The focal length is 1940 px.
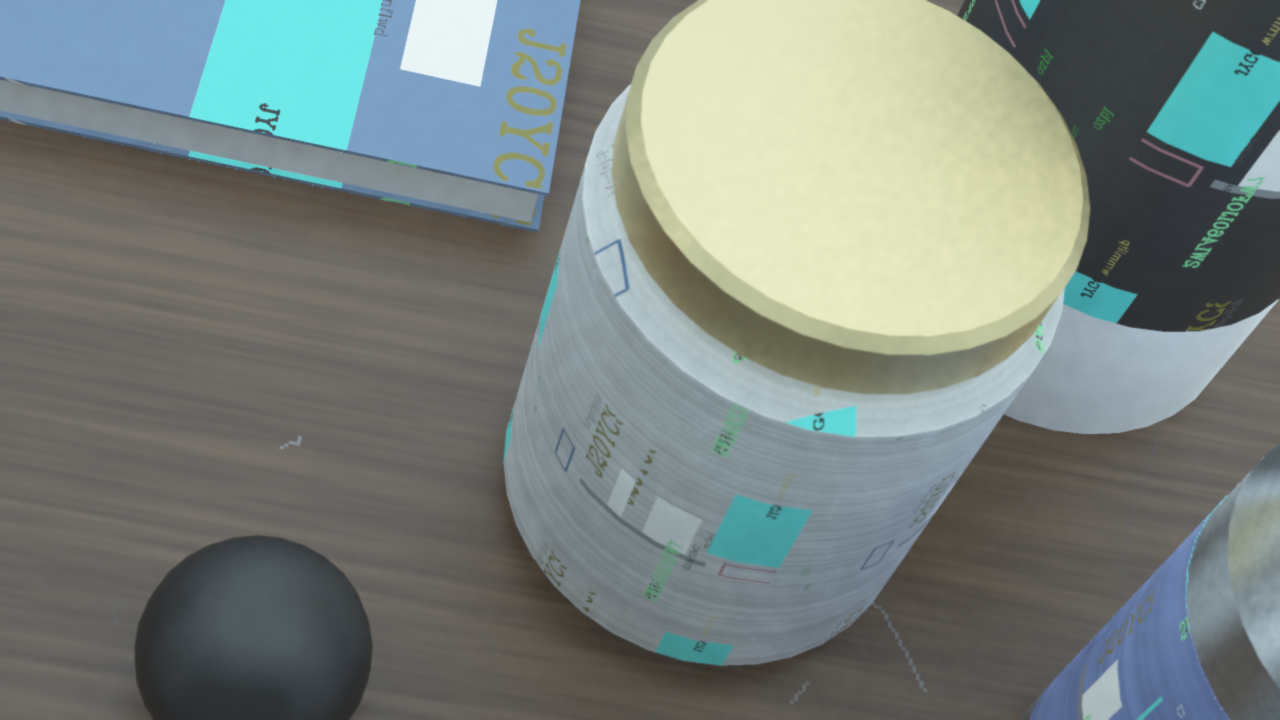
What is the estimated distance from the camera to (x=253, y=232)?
1.318 ft

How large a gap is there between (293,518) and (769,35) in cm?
13.3

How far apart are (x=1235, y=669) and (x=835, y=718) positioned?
0.101 meters

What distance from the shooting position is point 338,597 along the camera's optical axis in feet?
1.059

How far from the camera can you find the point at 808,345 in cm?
28.2

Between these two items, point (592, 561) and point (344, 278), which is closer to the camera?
point (592, 561)

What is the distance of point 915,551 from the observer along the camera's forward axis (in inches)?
15.47

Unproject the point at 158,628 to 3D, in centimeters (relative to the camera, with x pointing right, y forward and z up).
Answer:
(-7.9, 31.6, -4.4)

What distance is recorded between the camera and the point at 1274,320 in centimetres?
44.8

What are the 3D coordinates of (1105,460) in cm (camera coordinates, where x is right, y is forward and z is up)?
(10.0, 41.6, -2.2)

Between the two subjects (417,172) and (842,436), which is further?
(417,172)

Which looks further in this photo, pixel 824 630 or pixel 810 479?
pixel 824 630

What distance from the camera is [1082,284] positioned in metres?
0.378

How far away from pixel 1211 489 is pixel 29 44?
0.266 meters

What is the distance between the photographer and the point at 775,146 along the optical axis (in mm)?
296

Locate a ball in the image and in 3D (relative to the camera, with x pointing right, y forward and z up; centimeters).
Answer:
[253, 636], at (-6.2, 31.1, -4.4)

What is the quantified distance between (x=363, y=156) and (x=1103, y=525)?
0.173 m

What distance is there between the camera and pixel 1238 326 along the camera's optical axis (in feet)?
1.294
